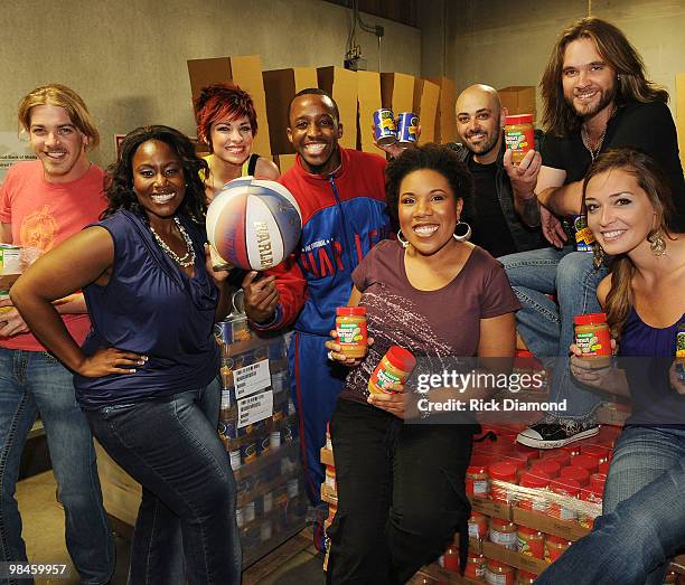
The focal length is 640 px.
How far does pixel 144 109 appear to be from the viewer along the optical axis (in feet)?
16.2

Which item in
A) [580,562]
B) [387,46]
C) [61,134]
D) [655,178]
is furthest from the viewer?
[387,46]

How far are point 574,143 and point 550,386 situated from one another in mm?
983

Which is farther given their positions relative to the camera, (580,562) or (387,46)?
(387,46)

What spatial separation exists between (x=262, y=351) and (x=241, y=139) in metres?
1.02

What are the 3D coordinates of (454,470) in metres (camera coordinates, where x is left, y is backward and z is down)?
(-0.36, -2.04, 0.56)

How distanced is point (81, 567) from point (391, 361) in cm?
152

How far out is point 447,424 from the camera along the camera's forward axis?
2.17m

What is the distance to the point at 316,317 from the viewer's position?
2766 mm

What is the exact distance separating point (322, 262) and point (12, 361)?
4.04 feet

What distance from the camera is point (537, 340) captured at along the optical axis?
9.51ft

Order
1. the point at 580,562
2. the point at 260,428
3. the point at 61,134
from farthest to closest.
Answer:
the point at 260,428
the point at 61,134
the point at 580,562

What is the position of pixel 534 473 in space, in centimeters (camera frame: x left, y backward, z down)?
(-66, -220, 62)

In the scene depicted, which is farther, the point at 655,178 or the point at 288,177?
the point at 288,177

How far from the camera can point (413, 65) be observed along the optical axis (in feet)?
26.4

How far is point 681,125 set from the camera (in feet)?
15.8

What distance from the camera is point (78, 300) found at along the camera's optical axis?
2.18m

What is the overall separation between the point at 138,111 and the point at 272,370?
293cm

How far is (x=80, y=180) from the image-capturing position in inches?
93.4

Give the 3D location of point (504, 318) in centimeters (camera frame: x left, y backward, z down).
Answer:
(-55, -220, 9)

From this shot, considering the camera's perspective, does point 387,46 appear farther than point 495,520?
Yes

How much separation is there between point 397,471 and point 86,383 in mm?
1005

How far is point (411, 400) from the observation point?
2.19 metres
